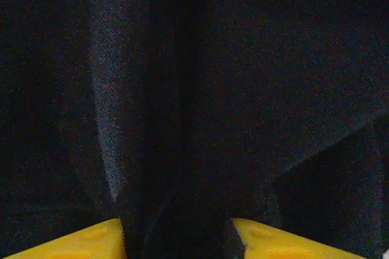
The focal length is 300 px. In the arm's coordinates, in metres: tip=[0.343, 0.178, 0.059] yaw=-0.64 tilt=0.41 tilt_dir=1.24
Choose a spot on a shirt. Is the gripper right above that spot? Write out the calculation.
Shirt: pixel (237, 52)
Where the gripper would land: (182, 216)
Gap right in the picture ≈ 0.019 m
Gap up in the picture ≈ 0.058 m
Picture right, in the arm's axes = (cos(yaw), sin(yaw)) = (cos(-0.64), sin(-0.64)) = (0.802, -0.597)
Picture up, in the arm's axes = (-sin(yaw), cos(yaw)) = (0.597, 0.802)
Move = gap right × picture right + gap up × picture up = 0.019 × (0.802, -0.597) + 0.058 × (0.597, 0.802) = (0.050, 0.035) m
Goal = tip + move = (0.343, 0.178) + (0.050, 0.035) = (0.393, 0.213) m
Length of the move = √(0.050² + 0.035²) = 0.061 m
Lined up (within 0.02 m)? 0.061 ≥ 0.02, so no
